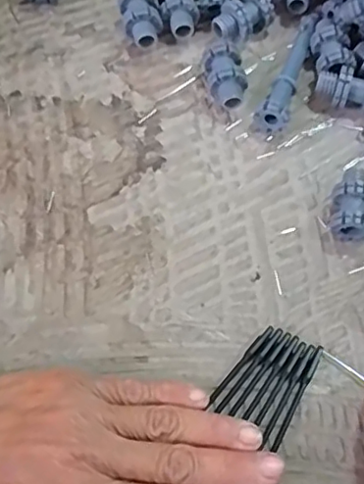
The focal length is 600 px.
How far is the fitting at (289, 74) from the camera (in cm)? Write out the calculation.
Endpoints: (317, 15), (259, 130)
Physical size ≈ 7.9 cm
Size in the image = √((317 - 259)² + (130 - 15)²) = 129 px
Depth = focal length · physical size / size in the image = 600 · 7.9 / 129 = 36.7 cm
